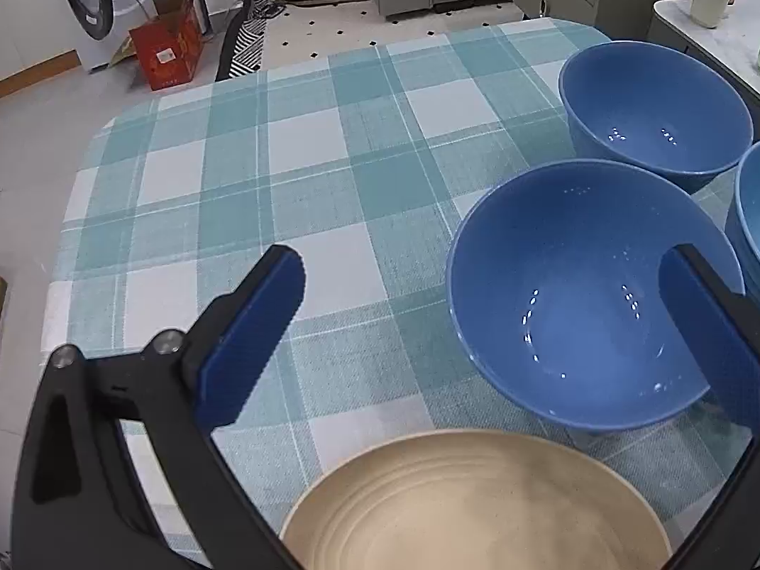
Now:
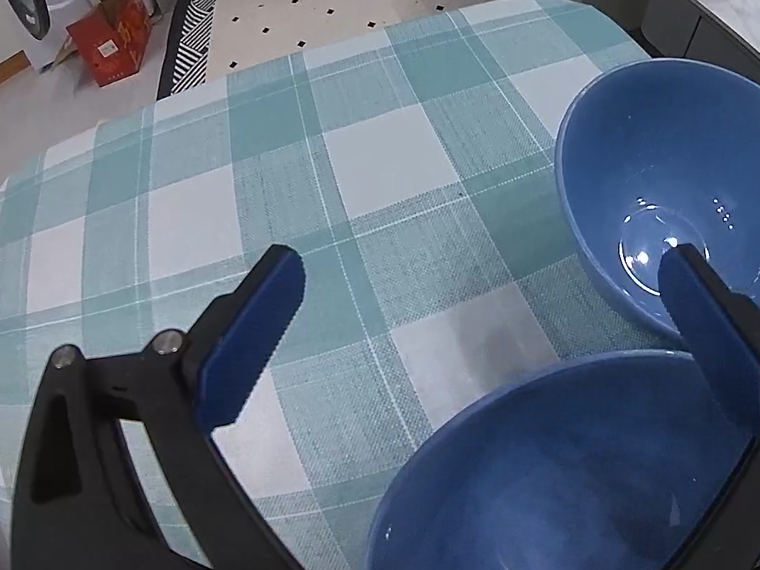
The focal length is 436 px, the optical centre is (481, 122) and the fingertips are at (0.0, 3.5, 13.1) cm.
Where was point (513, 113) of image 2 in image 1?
[535, 87]
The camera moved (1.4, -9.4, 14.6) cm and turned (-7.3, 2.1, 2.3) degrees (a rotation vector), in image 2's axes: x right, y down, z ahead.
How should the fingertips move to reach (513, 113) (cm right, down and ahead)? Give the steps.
Match in image 1: (535, 87)
Lens distortion: small
Corrected for the turn = (535, 87) rotated by (7.3, -2.1, -2.3) degrees = (517, 29)
Shift in y = 29 - 113 = -84 px
Pixels from centre = 29 - 122 = -93 px
Depth = (focal length * move down - pixels from centre * move ahead) / shift = (436 * (-9.4) - (-93) * 14.6) / (-84) = (-4098.4 - (-1357.8)) / (-84) = -2740.6 / (-84) = 32.6 cm
Right of the camera = (x - centre x) * depth / focal length = (513 - 481) * 32.6 / 436 = 2.4 cm
Down from the camera = (y - centre y) * depth / focal length = (113 - 122) * 32.6 / 436 = -0.7 cm
Offset = (right, down, depth) - fingertips = (2.4, -0.7, 32.6) - (0.0, 3.5, 13.1) = (2.4, -4.2, 19.5) cm
Between the fingers? no
